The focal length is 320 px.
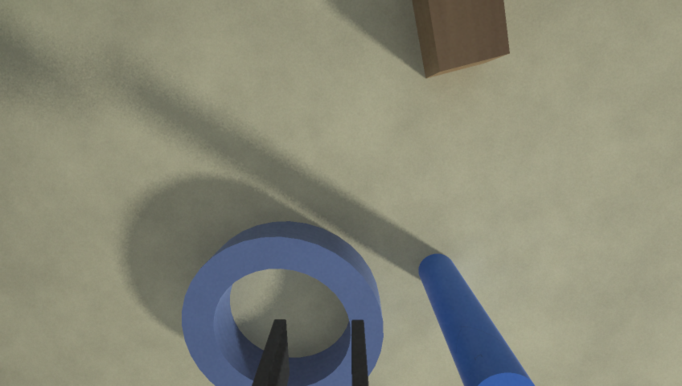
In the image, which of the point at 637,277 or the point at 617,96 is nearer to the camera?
the point at 617,96

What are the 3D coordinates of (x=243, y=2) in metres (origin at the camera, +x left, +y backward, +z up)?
(0.048, -0.157, 0.094)

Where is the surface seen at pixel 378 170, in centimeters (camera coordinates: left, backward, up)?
(-2.1, -17.5, 1.2)

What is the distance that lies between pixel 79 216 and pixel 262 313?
123 mm

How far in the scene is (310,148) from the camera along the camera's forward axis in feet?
0.569

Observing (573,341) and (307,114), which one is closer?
(307,114)

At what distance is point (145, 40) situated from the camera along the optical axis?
163mm

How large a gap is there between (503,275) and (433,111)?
105mm

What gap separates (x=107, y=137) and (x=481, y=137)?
20.4cm

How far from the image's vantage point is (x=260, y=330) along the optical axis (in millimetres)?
203

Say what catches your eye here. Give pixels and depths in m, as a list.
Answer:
- cylinder (469, 328): 0.123 m

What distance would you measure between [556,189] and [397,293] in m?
0.106

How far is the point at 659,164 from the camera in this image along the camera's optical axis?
0.169 metres

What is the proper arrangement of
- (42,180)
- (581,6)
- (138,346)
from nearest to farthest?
1. (581,6)
2. (42,180)
3. (138,346)

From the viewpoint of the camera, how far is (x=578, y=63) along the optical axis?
158 millimetres

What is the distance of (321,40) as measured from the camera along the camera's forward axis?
0.160 metres

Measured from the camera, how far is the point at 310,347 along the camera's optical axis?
205mm

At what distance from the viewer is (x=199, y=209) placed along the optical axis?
0.606ft
